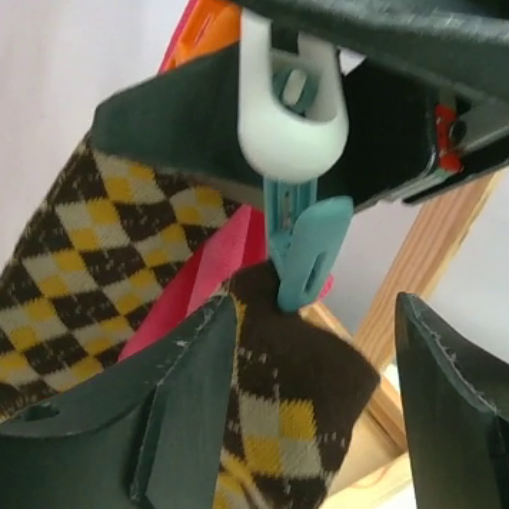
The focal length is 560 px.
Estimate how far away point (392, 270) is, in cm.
54.9
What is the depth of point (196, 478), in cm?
10.1
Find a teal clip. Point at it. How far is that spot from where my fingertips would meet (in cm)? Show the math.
Where the fingertips would meet: at (312, 308), depth ≈ 14.9 cm
Teal clip: at (306, 228), depth ≈ 15.2 cm
Ahead = object depth - fingertip depth = 15.2 - 14.9 = 0.3 cm
Right of the fingertips ≈ -0.2 cm
Down from the fingertips ≈ -2.2 cm
Straight-line distance = √(ahead² + right² + down²) = √(0.3² + (-0.2)² + (-2.2)²) = 2.2 cm
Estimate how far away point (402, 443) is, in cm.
59.7
